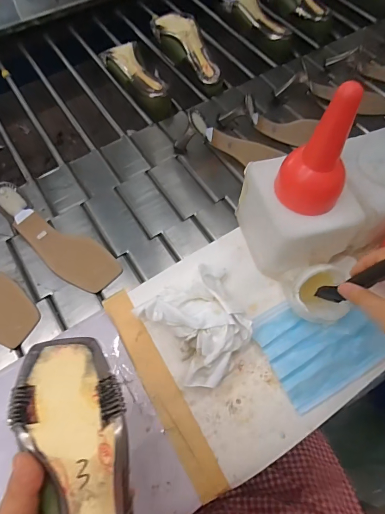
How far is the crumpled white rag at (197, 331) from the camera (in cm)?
41.5
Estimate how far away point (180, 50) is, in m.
0.699
